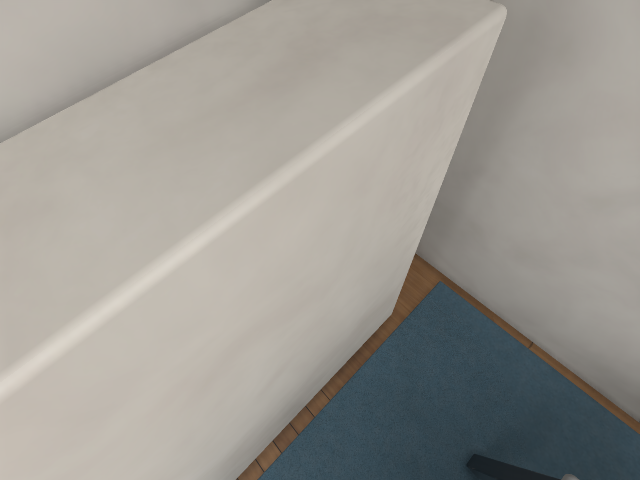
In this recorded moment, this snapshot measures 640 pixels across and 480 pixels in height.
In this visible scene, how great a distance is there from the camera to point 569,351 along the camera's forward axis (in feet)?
4.822

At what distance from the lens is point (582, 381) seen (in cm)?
153.1

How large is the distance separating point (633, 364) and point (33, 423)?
1826 mm

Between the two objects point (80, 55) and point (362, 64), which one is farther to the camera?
point (80, 55)

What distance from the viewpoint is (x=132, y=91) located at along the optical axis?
1.389 feet

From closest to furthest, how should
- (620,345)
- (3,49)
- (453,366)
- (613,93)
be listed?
(3,49) < (613,93) < (620,345) < (453,366)

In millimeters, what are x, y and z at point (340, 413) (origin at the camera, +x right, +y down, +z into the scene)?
(103, 874, 1546)

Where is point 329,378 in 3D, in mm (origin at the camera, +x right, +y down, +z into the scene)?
(49, 716, 1586)

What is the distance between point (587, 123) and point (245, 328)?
100.7 cm

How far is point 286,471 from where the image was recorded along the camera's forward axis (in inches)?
56.99

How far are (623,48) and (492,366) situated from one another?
142.8 cm

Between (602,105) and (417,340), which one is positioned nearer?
(602,105)

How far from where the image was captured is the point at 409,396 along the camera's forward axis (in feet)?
5.104

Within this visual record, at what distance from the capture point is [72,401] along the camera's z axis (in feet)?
0.997

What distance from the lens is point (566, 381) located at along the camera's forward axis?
152.6 cm

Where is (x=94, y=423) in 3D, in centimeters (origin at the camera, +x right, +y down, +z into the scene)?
(-26.0, 21.1, 35.4)

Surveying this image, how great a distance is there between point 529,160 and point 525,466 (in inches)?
53.20

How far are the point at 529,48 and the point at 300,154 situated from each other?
85.2cm

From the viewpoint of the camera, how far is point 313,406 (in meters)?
1.583

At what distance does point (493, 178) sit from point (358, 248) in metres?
0.818

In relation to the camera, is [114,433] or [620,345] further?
[620,345]

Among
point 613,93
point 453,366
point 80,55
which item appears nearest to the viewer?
point 80,55

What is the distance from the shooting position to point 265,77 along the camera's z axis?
41.1cm
